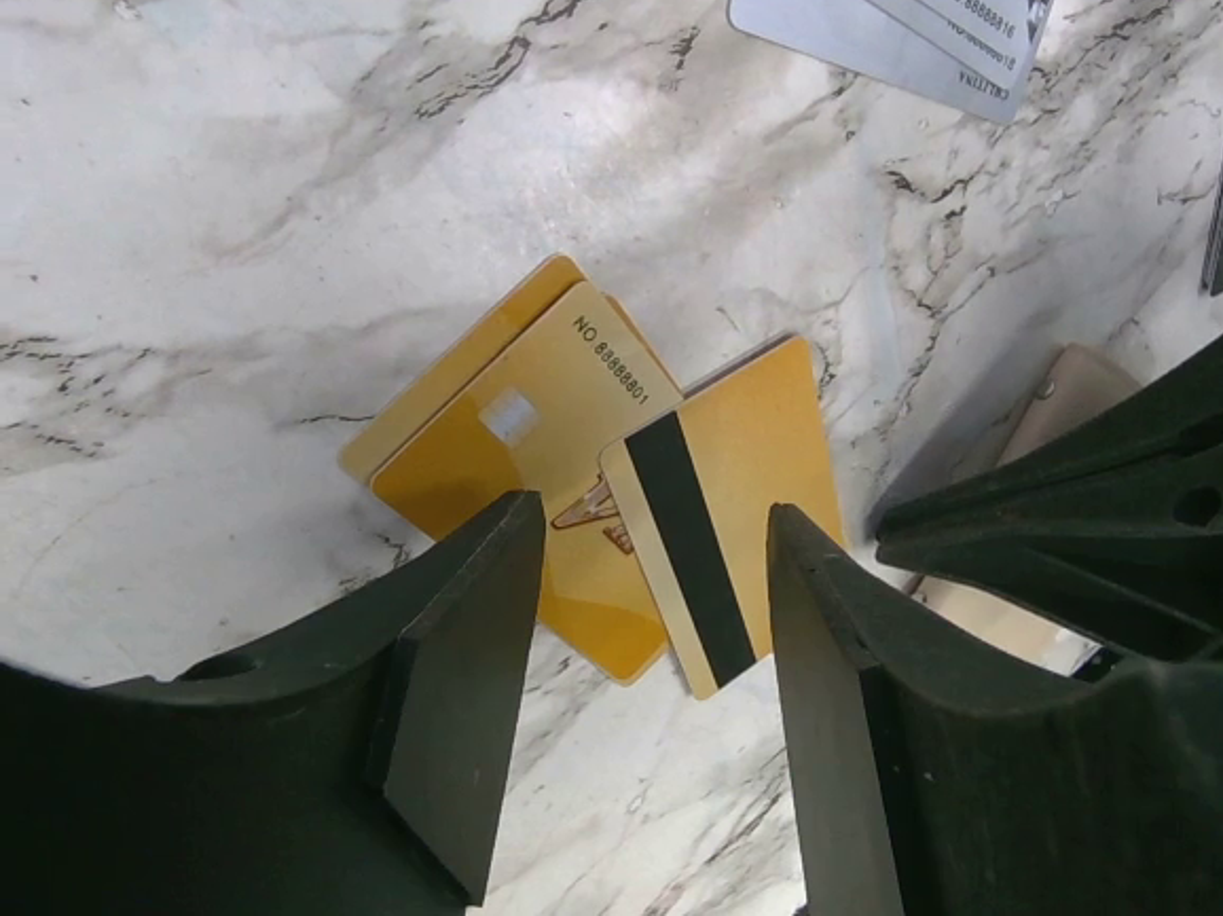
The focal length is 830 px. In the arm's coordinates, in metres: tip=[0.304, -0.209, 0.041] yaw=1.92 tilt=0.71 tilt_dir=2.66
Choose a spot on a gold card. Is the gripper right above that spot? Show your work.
Gold card: at (699, 481)
Going straight down, the gripper lands at: (588, 471)
Error right in the image ≈ 0.027 m
Error up in the image ≈ -0.011 m
Image right, in the arm's axes = (cos(yaw), sin(yaw)) = (cos(1.92), sin(1.92)) = (-0.342, 0.940)
Image up, in the arm's axes = (-sin(yaw), cos(yaw)) = (-0.940, -0.342)
Move = error right × image right + error up × image up = 0.027 × (-0.342, 0.940) + (-0.011) × (-0.940, -0.342) = (0.001, 0.029) m
New position = tip + move = (0.304, -0.209) + (0.001, 0.029) = (0.305, -0.180) m
Length of the move = √(0.001² + 0.029²) = 0.029 m
Lined up (within 0.02 m)? 0.029 ≥ 0.02, so no
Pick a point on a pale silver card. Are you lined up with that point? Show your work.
Pale silver card: at (788, 5)
Going straight down, the gripper lands at: (588, 471)
Error right in the image ≈ 0.045 m
Error up in the image ≈ 0.085 m
Image right, in the arm's axes = (cos(yaw), sin(yaw)) = (cos(1.92), sin(1.92)) = (-0.342, 0.940)
Image up, in the arm's axes = (-sin(yaw), cos(yaw)) = (-0.940, -0.342)
Move = error right × image right + error up × image up = 0.045 × (-0.342, 0.940) + 0.085 × (-0.940, -0.342) = (-0.095, 0.013) m
New position = tip + move = (0.304, -0.209) + (-0.095, 0.013) = (0.209, -0.196) m
Length of the move = √((-0.095)² + 0.013²) = 0.096 m
Lined up (within 0.02 m)? 0.096 ≥ 0.02, so no
